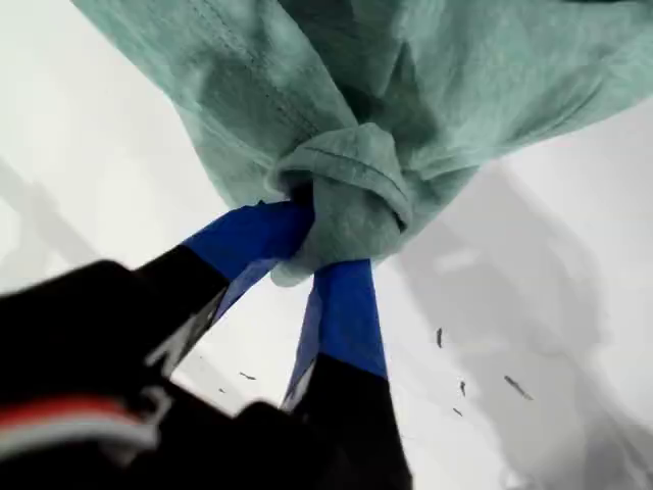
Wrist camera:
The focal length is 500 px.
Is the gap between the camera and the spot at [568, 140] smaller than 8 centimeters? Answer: No.
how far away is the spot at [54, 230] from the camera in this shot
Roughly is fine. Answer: I'd estimate 31 centimeters.
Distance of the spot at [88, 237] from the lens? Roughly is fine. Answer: I'd say 30 centimeters.
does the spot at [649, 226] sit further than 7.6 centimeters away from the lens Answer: Yes.
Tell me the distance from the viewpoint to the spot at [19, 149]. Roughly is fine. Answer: 28 centimeters or so.
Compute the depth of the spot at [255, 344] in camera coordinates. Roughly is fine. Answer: The depth is 29 centimeters.
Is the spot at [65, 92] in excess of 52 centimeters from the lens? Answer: No.
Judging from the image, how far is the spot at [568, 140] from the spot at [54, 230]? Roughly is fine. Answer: The distance is about 29 centimeters.
